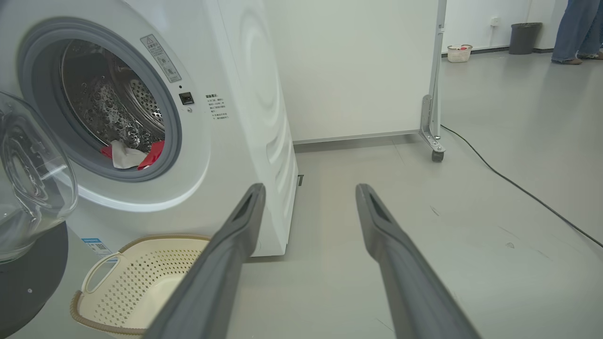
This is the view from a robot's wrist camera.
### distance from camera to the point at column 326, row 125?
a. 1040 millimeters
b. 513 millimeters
a.

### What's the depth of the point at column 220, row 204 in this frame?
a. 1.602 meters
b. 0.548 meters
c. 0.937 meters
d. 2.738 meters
b.

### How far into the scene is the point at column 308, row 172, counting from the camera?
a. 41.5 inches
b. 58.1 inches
a.

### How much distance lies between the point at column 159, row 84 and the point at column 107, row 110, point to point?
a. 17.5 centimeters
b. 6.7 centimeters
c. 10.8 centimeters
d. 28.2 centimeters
d.

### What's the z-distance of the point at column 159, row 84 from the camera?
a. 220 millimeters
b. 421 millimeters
b.

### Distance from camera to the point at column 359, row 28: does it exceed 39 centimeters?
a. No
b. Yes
b.

